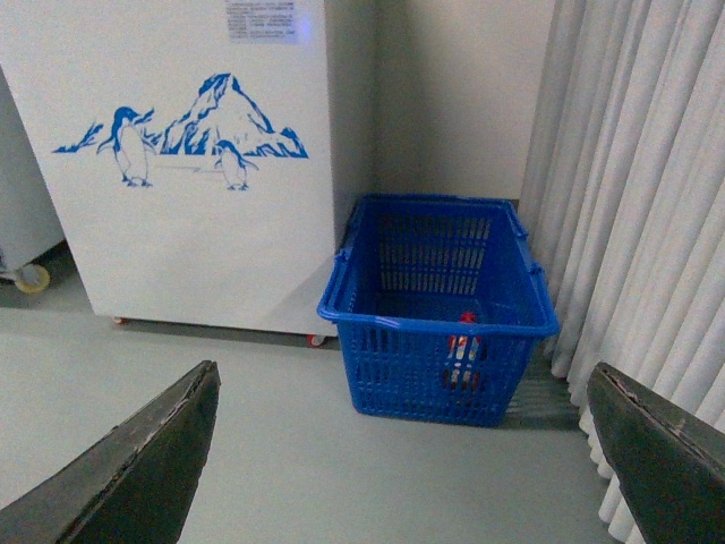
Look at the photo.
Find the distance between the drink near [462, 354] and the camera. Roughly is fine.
69 cm.
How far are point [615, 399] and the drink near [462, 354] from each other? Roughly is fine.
61 cm.
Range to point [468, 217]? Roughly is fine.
95 cm.
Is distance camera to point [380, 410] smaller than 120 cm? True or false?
True.
